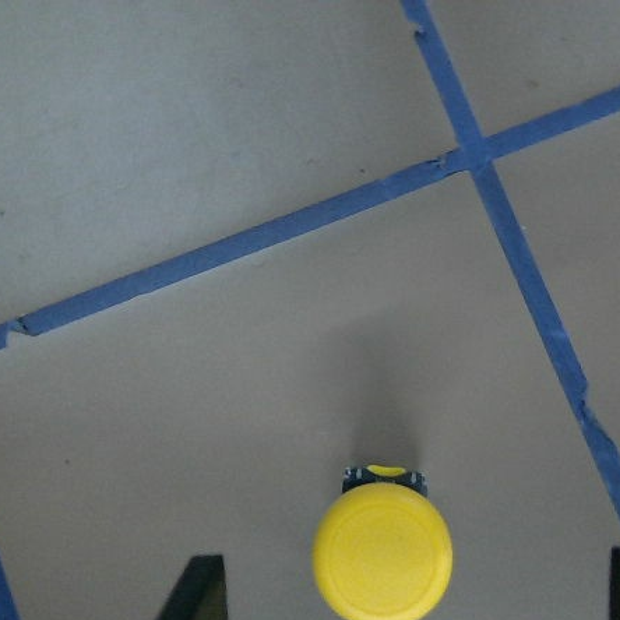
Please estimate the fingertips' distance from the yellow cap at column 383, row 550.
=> 0.9 in away.
